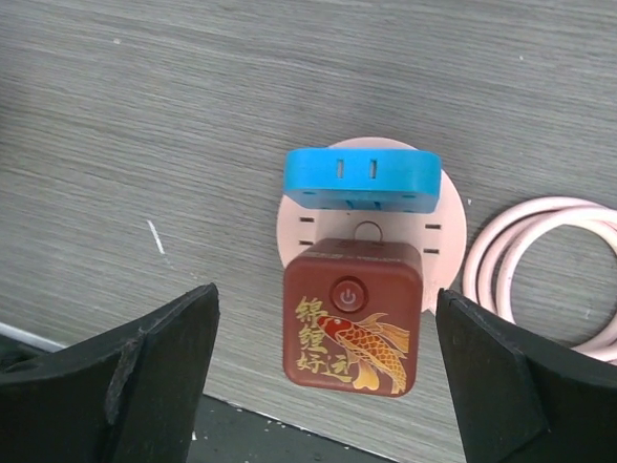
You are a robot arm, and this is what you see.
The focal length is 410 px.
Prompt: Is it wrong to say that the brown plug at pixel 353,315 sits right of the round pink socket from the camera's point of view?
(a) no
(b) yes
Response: (b) yes

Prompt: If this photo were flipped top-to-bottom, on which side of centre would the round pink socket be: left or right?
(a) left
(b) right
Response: (b) right

